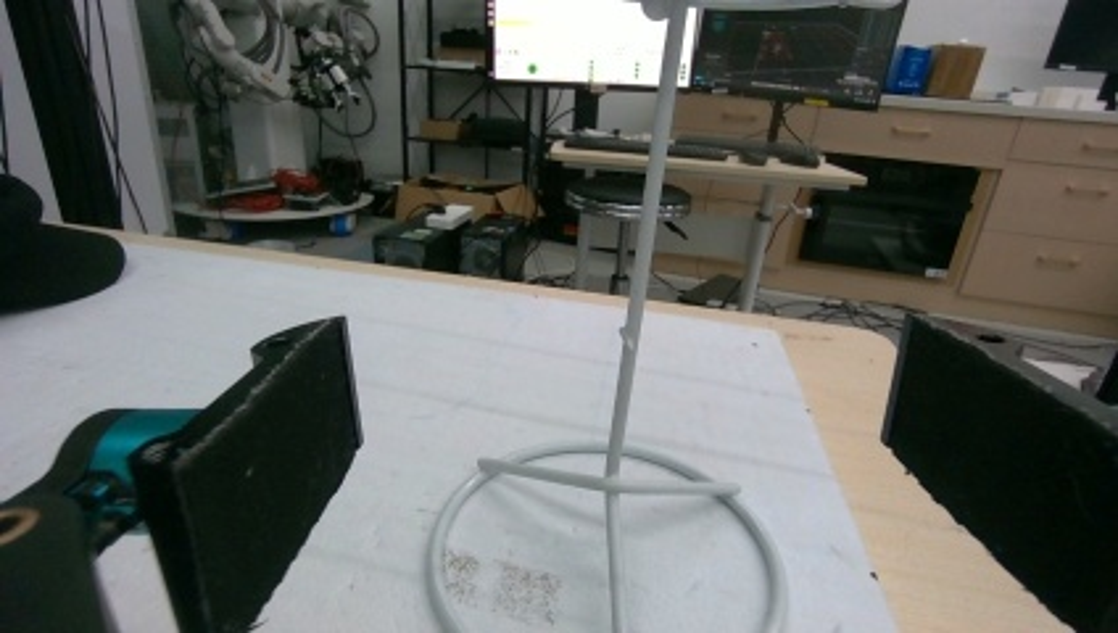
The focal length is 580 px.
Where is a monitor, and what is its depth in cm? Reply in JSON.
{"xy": [808, 56], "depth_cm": 164.4}
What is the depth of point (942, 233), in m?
2.38
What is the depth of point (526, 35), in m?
1.67
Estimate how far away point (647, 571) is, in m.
0.22
